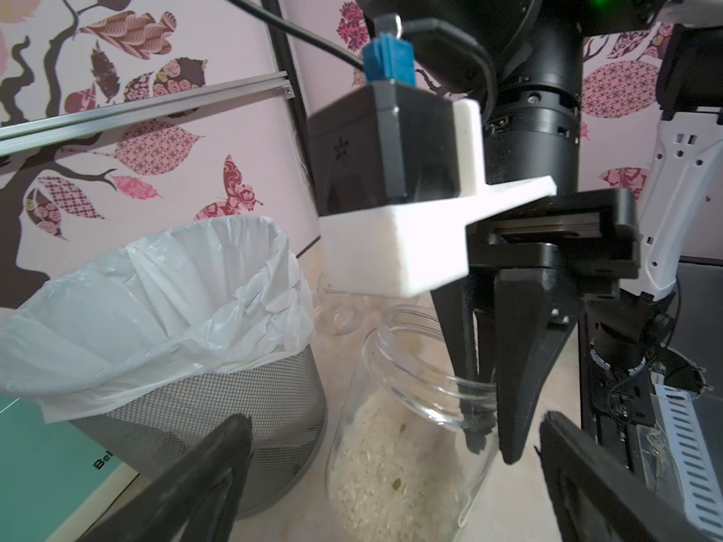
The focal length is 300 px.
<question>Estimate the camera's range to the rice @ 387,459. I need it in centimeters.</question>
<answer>~14.2 centimeters</answer>
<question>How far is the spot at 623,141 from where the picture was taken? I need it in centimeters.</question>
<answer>~53.7 centimeters</answer>
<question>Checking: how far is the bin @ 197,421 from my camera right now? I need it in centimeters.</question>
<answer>~31.0 centimeters</answer>
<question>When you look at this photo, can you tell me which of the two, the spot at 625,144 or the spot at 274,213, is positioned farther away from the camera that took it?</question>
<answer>the spot at 274,213</answer>
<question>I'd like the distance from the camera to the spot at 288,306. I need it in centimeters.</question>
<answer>~30.5 centimeters</answer>
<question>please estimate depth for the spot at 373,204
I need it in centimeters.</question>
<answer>~6.6 centimeters</answer>
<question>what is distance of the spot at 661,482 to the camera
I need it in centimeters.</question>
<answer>~31.8 centimeters</answer>
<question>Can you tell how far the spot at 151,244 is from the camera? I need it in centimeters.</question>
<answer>~43.4 centimeters</answer>
